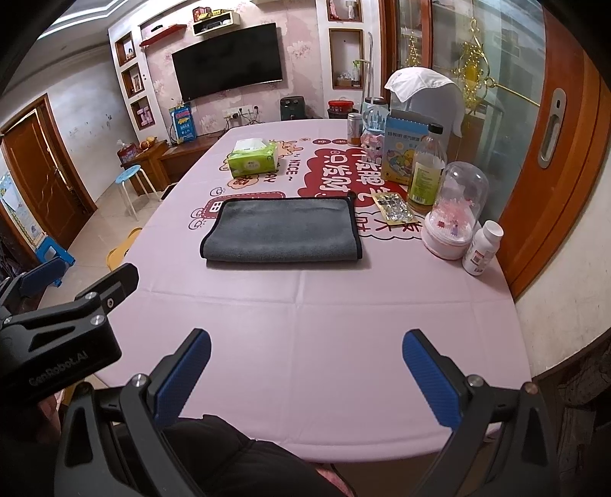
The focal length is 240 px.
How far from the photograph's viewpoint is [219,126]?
2.119 m

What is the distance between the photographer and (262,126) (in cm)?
96.0

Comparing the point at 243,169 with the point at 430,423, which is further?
the point at 243,169

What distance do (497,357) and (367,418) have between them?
23.5 centimetres

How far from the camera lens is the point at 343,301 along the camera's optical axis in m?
0.358

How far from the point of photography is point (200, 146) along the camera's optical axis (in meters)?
1.953

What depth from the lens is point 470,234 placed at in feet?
1.198

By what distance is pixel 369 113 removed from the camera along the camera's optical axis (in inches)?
24.38

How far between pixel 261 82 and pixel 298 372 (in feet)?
7.792

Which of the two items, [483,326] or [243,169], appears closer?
[483,326]

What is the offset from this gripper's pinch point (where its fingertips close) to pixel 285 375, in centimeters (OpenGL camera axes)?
(-3.1, -11.7, -16.2)

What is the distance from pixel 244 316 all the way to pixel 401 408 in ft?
0.882

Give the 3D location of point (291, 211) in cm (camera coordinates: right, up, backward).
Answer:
(-3.3, 11.0, -49.1)

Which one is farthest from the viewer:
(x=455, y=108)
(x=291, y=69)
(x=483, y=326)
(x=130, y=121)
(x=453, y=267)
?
(x=130, y=121)

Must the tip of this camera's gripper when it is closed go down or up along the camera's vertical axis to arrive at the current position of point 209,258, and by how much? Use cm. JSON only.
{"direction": "up", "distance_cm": 4.4}

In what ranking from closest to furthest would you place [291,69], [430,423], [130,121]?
1. [430,423]
2. [291,69]
3. [130,121]

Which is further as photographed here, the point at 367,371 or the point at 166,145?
the point at 166,145

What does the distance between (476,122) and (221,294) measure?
2.714 ft

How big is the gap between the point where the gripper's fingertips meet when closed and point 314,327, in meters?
0.213

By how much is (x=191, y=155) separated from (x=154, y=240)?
79.25 inches

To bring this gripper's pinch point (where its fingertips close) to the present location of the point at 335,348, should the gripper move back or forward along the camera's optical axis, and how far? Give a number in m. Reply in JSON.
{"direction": "forward", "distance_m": 0.182}

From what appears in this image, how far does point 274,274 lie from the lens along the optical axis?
0.402 m

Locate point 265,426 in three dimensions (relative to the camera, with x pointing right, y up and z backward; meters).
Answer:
(-0.054, -0.212, -0.245)

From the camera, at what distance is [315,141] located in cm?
76.8

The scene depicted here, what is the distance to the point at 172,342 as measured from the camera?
32.8cm

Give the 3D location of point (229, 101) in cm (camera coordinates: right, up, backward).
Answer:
(-80.6, 167.0, -190.5)

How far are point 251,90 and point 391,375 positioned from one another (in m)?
2.506
